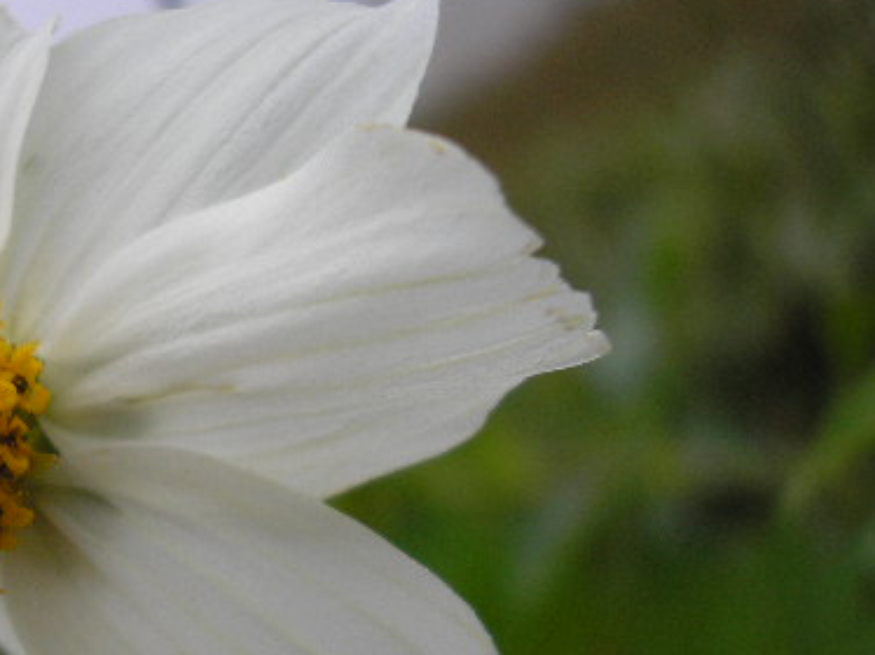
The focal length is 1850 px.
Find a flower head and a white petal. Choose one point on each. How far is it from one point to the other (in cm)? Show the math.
Flower head: pixel (160, 398), depth ≈ 5.4 cm
White petal: pixel (321, 321), depth ≈ 5.0 cm
Offset in the image plane ≈ 0.5 cm
Depth offset = 5.4 − 5.0 = 0.4 cm
Total distance = √(offset in the image plane² + depth offset²) = √(0.5² + 0.4²) = 0.6 cm
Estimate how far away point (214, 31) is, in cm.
5.5
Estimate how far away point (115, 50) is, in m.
0.057
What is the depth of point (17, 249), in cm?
5.8
